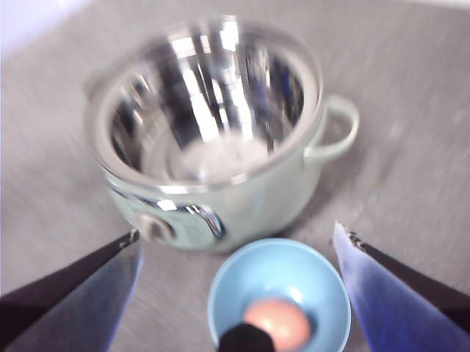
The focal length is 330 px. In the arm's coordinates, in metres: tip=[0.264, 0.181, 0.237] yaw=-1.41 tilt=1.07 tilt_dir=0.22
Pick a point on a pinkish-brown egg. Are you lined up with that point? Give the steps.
Pinkish-brown egg: pixel (277, 323)
Going straight down, the gripper lands: below the picture
Offset right in the picture ≈ 0.015 m
Offset up in the picture ≈ 0.022 m
Picture right, in the arm's axes = (cos(yaw), sin(yaw)) = (cos(-1.41), sin(-1.41)) = (0.160, -0.987)
Picture up, in the arm's axes = (-sin(yaw), cos(yaw)) = (0.987, 0.160)
Move = offset right * picture right + offset up * picture up = 0.015 * (0.160, -0.987) + 0.022 * (0.987, 0.160) = (0.024, -0.011) m
Goal = tip + move = (0.264, 0.181) + (0.024, -0.011) = (0.288, 0.170) m
Distance to move = sqrt(0.024^2 + (-0.011)^2) = 0.026 m
Lined up (within 0.02 m)? 0.026 >= 0.02, so no
